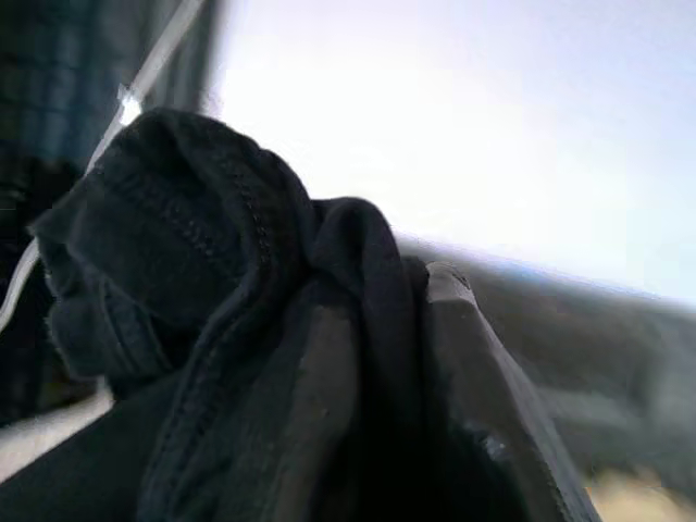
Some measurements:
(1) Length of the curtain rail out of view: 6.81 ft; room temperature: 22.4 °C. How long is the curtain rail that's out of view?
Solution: The curtain rail is 6.81 ft long.
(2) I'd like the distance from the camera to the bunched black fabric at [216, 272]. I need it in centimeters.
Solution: 9.4 centimetres
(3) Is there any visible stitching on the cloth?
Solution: Yes, lines of stitching run along the cloth.
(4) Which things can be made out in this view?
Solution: There is a bunched piece of dark stitched fabric, a thin pale cord-like strip, dark gripper-like parts and a blurry background.
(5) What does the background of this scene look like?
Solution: It is very blurry, with a bright white area at the upper right, a dark area at the left and a grey-brown area below the white.
